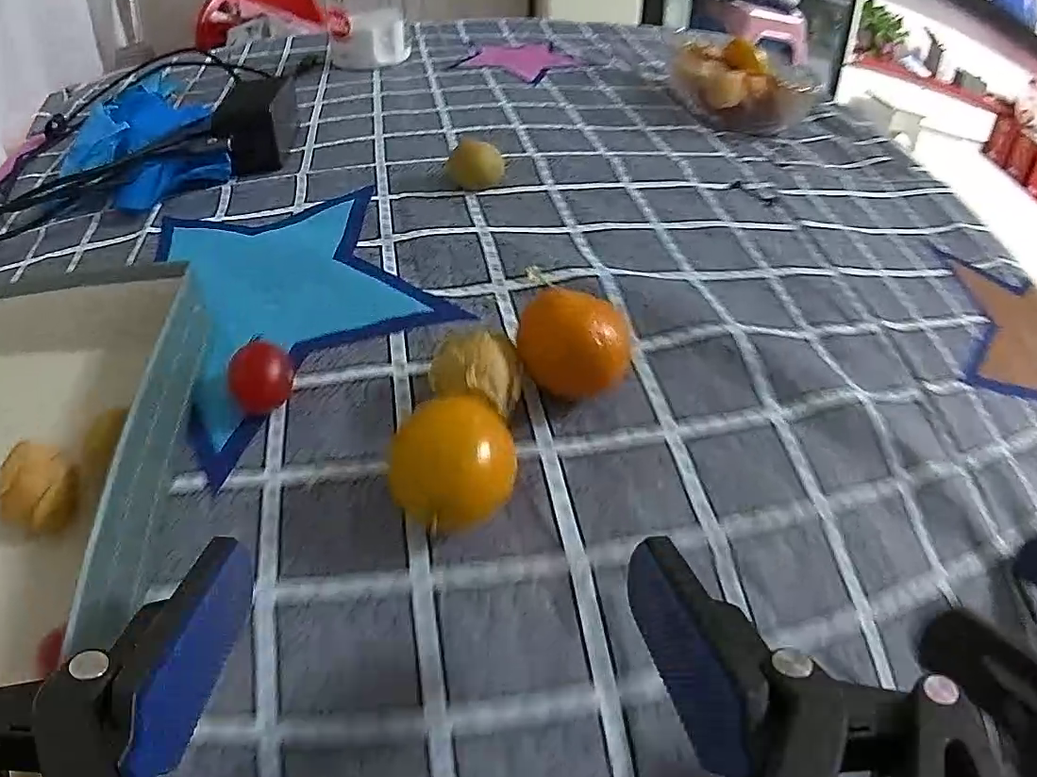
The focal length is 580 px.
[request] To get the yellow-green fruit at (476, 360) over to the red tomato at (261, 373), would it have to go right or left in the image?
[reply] Left.
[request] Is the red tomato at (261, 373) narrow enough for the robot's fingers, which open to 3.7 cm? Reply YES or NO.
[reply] YES.
